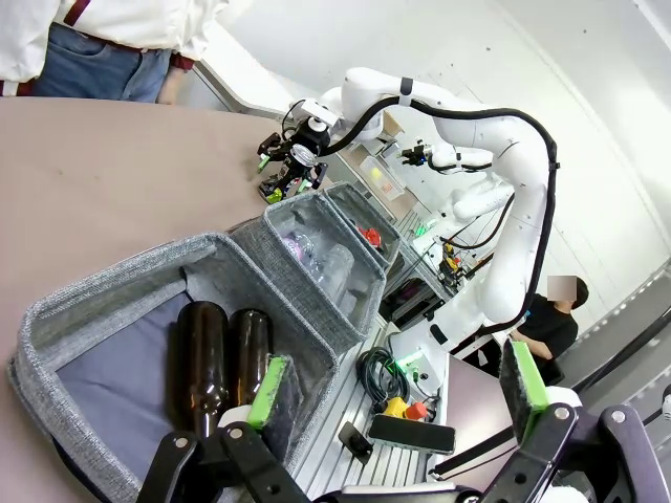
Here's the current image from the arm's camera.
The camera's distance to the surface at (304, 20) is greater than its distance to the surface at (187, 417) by 173.9 centimeters.
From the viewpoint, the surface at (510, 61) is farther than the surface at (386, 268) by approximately 143.2 centimeters.
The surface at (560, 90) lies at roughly 216.4 centimeters from the camera.
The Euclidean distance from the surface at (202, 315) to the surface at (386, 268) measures 48.5 centimeters.
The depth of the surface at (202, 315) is 37.8 centimeters.
